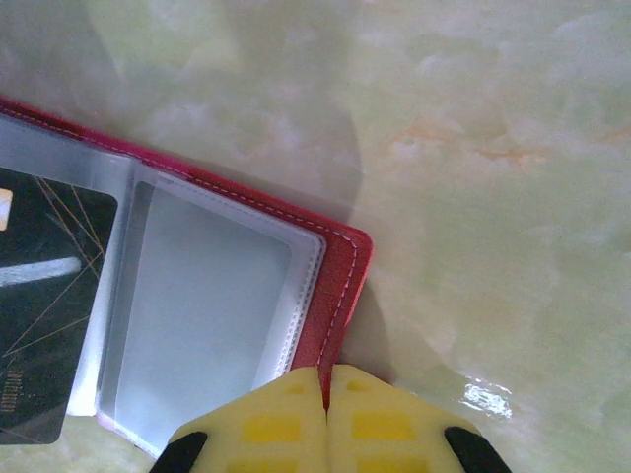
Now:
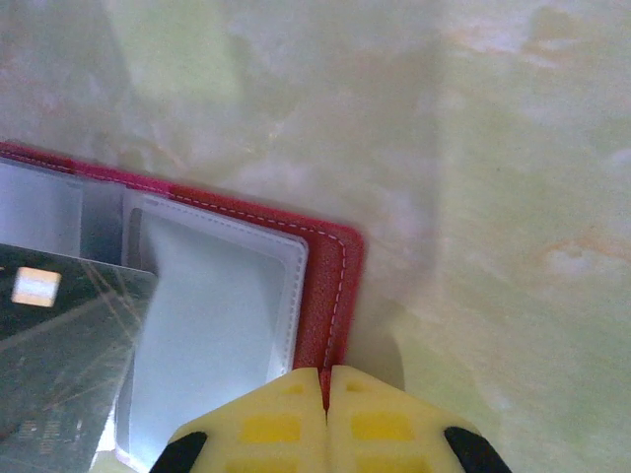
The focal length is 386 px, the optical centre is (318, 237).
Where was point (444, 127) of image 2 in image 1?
[306, 57]
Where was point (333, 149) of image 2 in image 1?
[225, 86]
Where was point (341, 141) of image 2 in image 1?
[230, 79]
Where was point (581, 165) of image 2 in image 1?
[403, 72]
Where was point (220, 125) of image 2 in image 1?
[130, 79]
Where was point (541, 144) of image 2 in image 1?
[375, 60]
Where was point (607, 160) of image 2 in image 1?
[419, 66]
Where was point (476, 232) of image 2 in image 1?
[339, 136]
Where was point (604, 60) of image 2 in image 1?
out of view
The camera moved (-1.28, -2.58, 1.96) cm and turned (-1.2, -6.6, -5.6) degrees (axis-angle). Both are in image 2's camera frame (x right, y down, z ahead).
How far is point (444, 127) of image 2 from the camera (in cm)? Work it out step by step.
In image 1: (306, 57)
Lens distortion: small
Corrected for the turn = (306, 57) rotated by (1.2, 6.6, 5.6) degrees = (369, 48)
Disparity in y = 48 - 127 = -79 px
Pixels from centre = 48 - 237 = -189 px
Depth = (focal length * move down - pixels from centre * move ahead) / disparity = (386 * (-2.58) - (-189) * 1.96) / (-79) = (-995.88 - (-370.44)) / (-79) = -625.44 / (-79) = 7.9 cm
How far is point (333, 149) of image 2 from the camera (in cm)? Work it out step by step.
In image 1: (225, 86)
Lens distortion: small
Corrected for the turn = (225, 86) rotated by (1.2, 6.6, 5.6) degrees = (286, 73)
Disparity in y = 73 - 149 = -76 px
Pixels from centre = 73 - 237 = -164 px
Depth = (focal length * move down - pixels from centre * move ahead) / disparity = (386 * (-2.58) - (-164) * 1.96) / (-76) = (-995.88 - (-321.44)) / (-76) = -674.44 / (-76) = 8.9 cm
